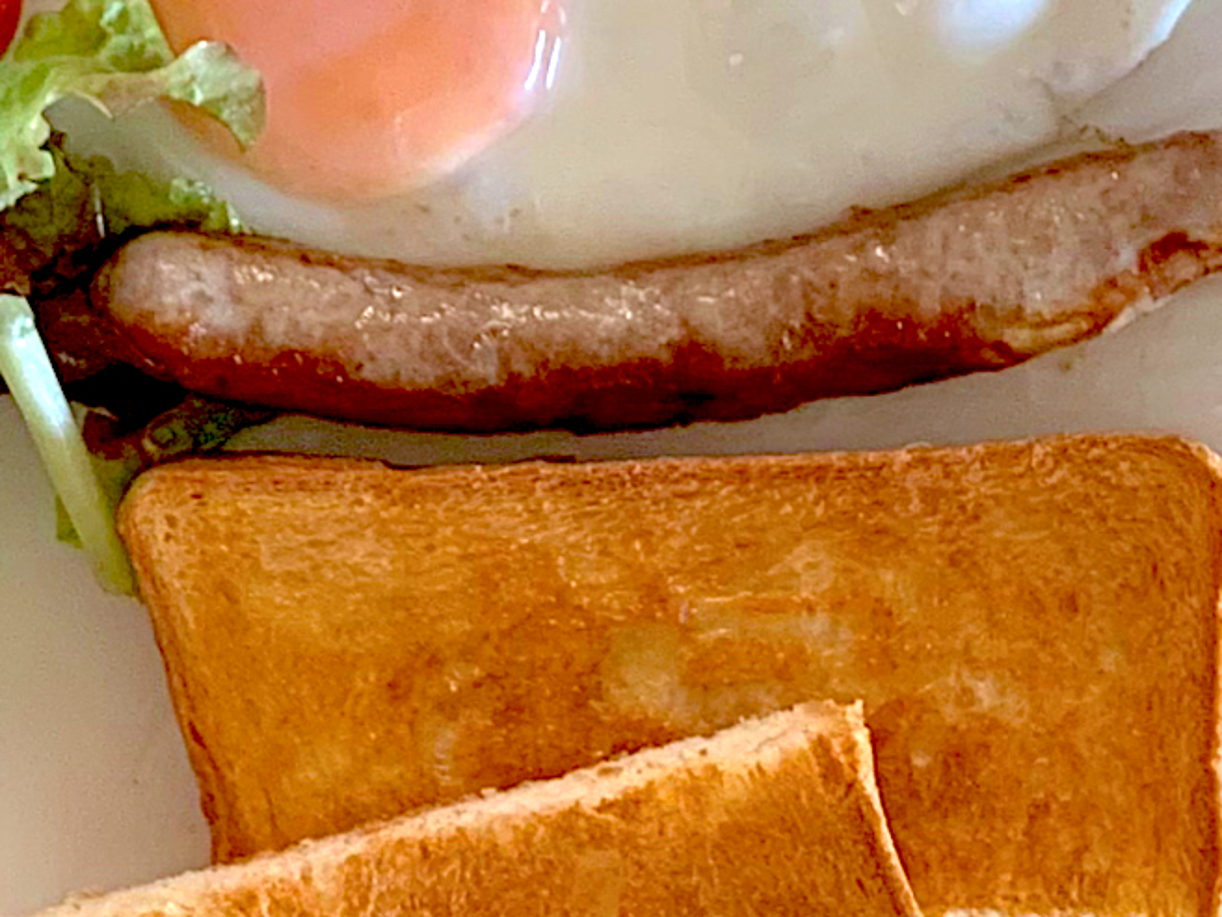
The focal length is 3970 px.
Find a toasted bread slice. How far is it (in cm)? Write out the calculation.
Pixel: (713, 629)
Endpoints: (146, 601), (1215, 685)
Span in the image = √((1215 − 146)² + (685 − 601)²) = 1072 px
True span ≈ 11.0 cm
Depth = focal length × true span ÷ span in the image = 3970 × 11.0 ÷ 1072 = 40.7 cm
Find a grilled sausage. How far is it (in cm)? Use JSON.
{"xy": [698, 300], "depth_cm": 40.8}
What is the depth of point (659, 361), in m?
0.409
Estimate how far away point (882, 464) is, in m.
0.409
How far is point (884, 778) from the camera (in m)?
0.409
